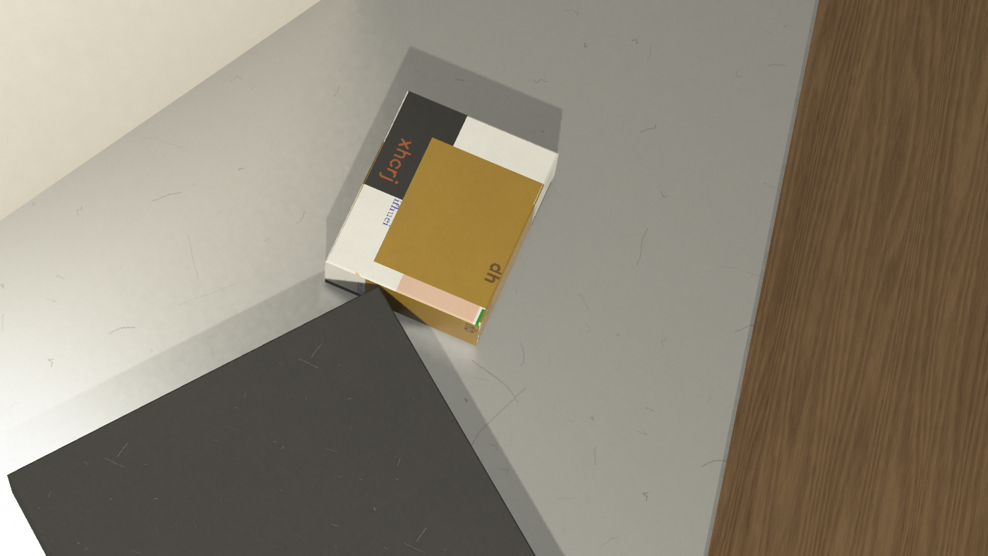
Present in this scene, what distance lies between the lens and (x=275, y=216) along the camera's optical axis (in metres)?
1.475

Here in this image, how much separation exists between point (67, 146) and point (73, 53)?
0.291 feet

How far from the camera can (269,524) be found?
1.395m

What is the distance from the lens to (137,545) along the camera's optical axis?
1.389 metres

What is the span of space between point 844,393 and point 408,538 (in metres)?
1.100

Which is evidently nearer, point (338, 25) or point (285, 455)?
point (285, 455)

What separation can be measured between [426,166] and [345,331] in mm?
87

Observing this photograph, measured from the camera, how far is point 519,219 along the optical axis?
4.761 feet

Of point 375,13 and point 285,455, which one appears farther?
point 375,13

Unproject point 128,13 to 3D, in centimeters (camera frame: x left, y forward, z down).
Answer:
(15.5, 137.4, -11.2)

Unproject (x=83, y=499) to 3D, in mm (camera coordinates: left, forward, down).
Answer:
(177, 1394, 96)

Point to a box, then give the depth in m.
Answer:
(441, 216), 1.449 m

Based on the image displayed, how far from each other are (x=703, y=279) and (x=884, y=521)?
0.982 m

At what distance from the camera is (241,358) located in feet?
4.661

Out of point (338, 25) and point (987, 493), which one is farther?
point (987, 493)

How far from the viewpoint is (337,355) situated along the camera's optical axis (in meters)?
1.423

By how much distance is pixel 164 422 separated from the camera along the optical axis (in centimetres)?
140.8

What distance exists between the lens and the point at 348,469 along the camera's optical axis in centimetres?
140.6
